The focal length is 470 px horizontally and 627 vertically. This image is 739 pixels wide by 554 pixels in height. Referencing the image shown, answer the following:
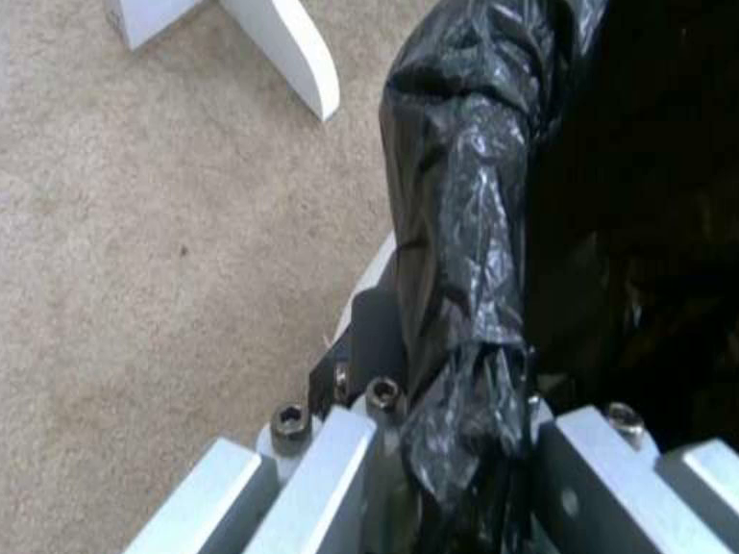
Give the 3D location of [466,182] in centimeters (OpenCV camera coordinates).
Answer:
(2.0, -1.5, 9.7)

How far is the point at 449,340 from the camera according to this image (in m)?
0.089

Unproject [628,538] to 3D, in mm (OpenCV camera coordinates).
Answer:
(38, 29, 67)

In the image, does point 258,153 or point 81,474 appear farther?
point 258,153

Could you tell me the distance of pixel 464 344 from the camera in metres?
0.088

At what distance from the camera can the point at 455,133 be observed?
0.328ft

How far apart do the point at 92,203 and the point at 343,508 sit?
0.377 metres

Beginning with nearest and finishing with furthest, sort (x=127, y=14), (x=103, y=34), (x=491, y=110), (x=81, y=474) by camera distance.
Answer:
(x=491, y=110) < (x=81, y=474) < (x=127, y=14) < (x=103, y=34)

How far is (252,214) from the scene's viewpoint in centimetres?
40.8

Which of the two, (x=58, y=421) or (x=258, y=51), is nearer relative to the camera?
(x=58, y=421)

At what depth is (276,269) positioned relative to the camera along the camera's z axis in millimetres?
399

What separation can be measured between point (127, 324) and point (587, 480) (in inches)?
14.03

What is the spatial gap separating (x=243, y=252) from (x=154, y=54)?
6.51 inches

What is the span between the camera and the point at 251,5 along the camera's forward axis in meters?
0.431

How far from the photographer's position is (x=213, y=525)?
2.79 inches

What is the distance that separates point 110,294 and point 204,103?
0.152 m

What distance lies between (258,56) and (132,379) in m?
0.252

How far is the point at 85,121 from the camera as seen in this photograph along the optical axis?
0.394 meters

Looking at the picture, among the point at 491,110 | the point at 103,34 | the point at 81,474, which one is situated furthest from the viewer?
the point at 103,34

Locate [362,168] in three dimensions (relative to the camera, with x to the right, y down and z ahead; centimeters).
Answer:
(-0.6, -7.7, 45.0)

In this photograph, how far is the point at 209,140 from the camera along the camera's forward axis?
0.418 metres

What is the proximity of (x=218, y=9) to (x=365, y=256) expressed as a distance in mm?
234
